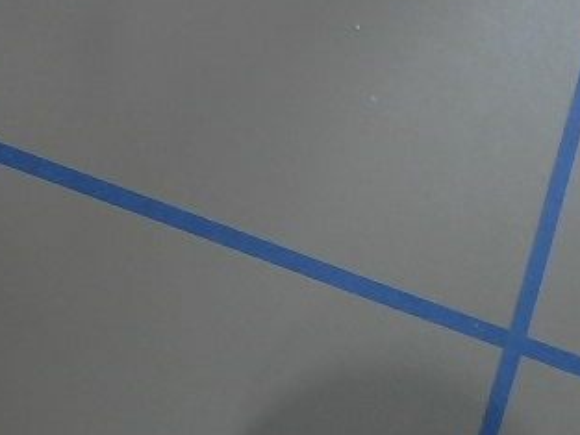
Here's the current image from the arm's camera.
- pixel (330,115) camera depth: 46 centimetres.
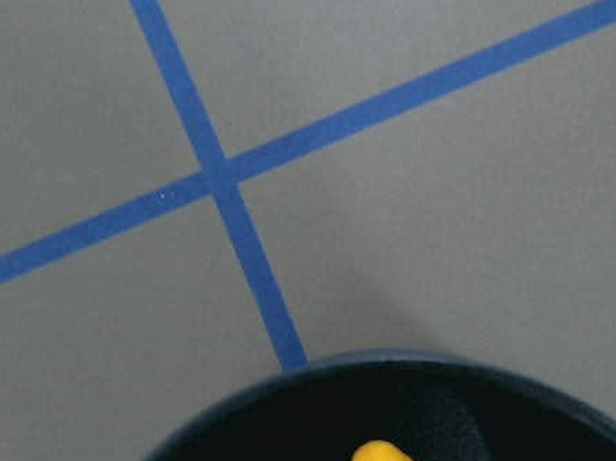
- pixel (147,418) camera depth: 24 centimetres.
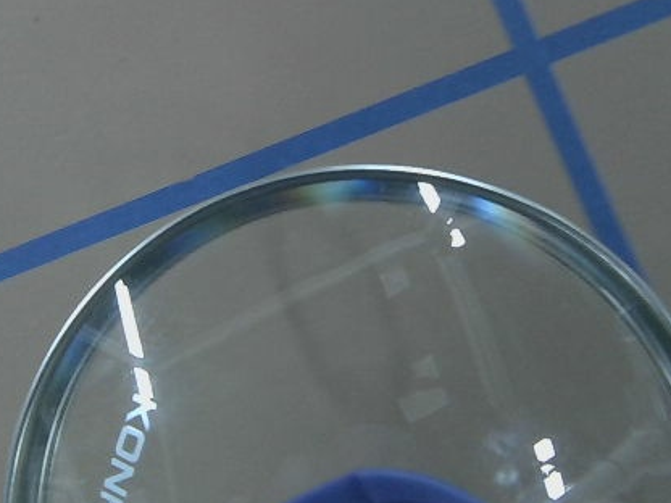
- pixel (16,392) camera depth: 28 centimetres.
